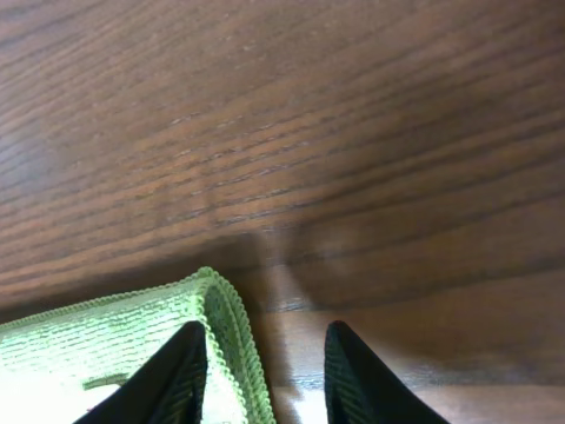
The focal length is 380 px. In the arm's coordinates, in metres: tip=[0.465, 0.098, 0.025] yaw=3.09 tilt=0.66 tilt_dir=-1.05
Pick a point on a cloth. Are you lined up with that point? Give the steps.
Cloth: pixel (15, 371)
Where the gripper would land if it went straight down: (300, 327)
Offset right in the picture ~ -0.095 m
Offset up in the picture ~ -0.018 m
Picture right, in the arm's axes = (cos(yaw), sin(yaw)) = (cos(3.09), sin(3.09)) = (-0.999, 0.052)
Picture up, in the arm's axes = (-sin(yaw), cos(yaw)) = (-0.052, -0.999)
Move = offset right * picture right + offset up * picture up = -0.095 * (-0.999, 0.052) + (-0.018) * (-0.052, -0.999) = (0.096, 0.013) m
New position = tip + move = (0.465, 0.098) + (0.096, 0.013) = (0.561, 0.111) m
Length of the move = sqrt(0.096**2 + 0.013**2) = 0.097 m
Lined up (within 0.02 m)? 0.097 >= 0.02, so no
